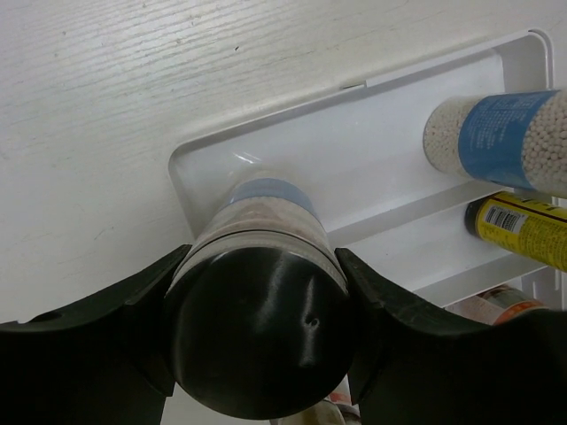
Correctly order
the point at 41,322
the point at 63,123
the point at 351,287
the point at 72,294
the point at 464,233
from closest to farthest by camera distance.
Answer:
1. the point at 41,322
2. the point at 351,287
3. the point at 63,123
4. the point at 72,294
5. the point at 464,233

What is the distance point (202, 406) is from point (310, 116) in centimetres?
25.9

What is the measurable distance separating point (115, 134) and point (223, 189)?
0.08m

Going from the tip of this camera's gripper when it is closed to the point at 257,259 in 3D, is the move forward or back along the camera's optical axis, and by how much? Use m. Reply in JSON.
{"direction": "back", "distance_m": 0.056}

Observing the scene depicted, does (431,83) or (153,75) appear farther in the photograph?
(431,83)

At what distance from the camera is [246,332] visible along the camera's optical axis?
9.2 centimetres

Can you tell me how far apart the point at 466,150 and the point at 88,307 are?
0.755ft

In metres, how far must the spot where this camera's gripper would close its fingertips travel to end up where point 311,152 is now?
0.13

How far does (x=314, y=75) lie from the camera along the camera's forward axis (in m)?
0.24

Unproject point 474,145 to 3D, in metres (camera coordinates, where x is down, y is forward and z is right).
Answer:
(-0.044, 0.217, 0.124)

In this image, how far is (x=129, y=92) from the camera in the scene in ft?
0.73

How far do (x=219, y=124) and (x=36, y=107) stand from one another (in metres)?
0.11

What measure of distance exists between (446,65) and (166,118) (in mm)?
207

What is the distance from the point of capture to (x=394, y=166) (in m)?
0.27

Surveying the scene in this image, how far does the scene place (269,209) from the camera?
0.14m

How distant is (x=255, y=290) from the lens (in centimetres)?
9.2

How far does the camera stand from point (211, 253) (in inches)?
3.75

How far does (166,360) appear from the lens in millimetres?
97

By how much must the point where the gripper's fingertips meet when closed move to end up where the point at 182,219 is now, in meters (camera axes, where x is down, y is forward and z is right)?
(-0.014, 0.104, -0.064)

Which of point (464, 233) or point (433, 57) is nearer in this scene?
point (433, 57)

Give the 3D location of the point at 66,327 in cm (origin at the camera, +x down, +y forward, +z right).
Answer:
(2.0, 6.2, -3.8)

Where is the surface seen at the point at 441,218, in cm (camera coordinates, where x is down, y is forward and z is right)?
(0.2, 29.1, 13.9)

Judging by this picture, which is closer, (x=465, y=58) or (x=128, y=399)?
(x=128, y=399)

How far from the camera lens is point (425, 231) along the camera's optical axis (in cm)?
29.1

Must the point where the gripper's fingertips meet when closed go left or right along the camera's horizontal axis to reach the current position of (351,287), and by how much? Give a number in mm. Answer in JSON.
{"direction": "right", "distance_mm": 28}

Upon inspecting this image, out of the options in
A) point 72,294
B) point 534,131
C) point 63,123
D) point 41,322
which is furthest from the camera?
point 72,294

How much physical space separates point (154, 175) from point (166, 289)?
0.498 feet
